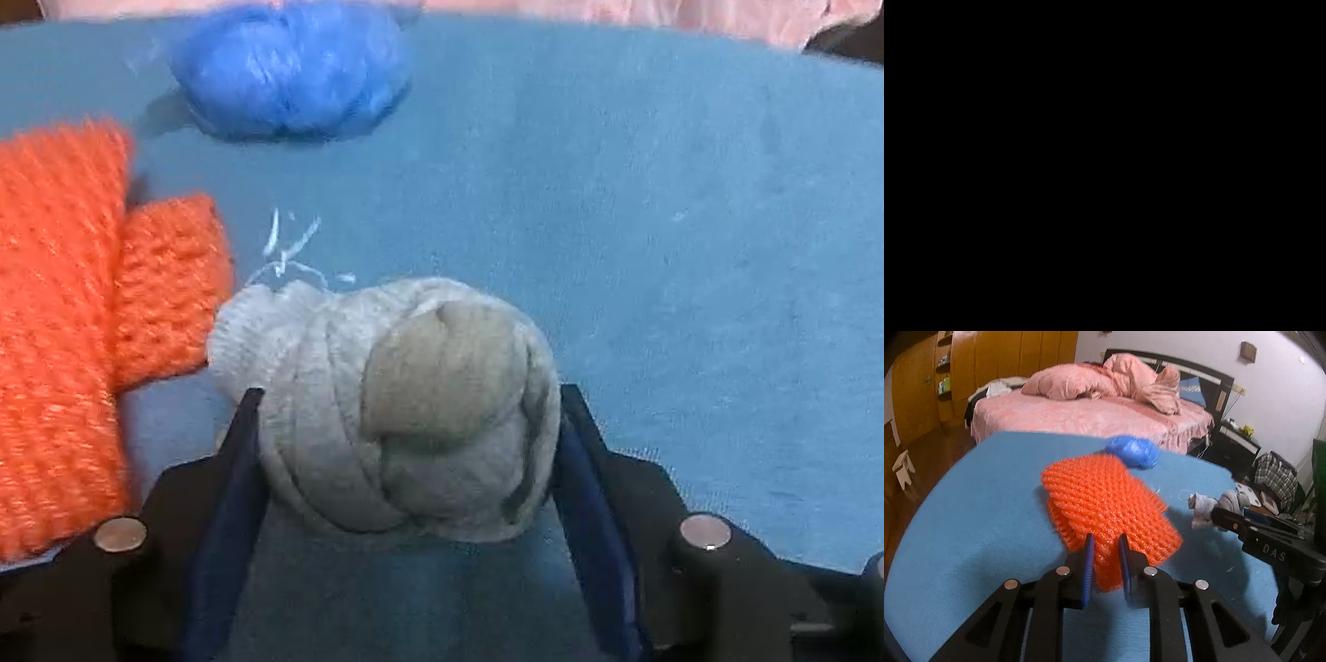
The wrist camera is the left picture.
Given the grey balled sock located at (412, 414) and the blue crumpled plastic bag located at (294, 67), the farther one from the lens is the blue crumpled plastic bag.
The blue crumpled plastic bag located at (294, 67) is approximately 51mm in width.
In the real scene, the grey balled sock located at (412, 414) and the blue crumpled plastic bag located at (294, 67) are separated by 168mm, point to point.
